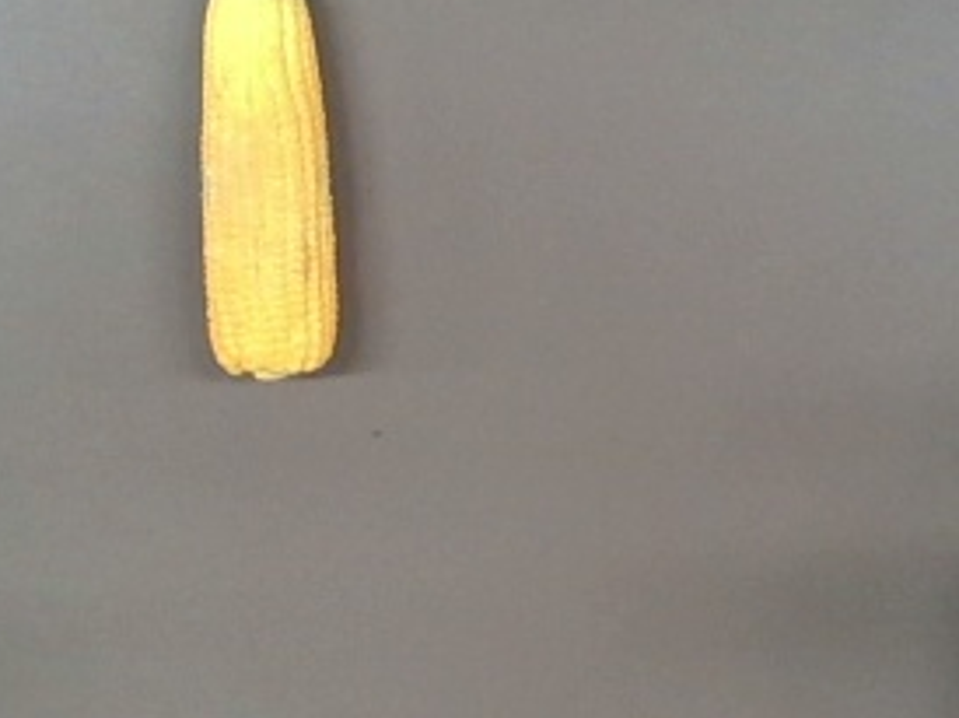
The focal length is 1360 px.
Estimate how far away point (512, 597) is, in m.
0.598
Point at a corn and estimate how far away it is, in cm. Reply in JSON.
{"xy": [267, 211], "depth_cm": 51.7}
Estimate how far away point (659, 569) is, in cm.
59.6
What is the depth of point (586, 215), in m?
0.566
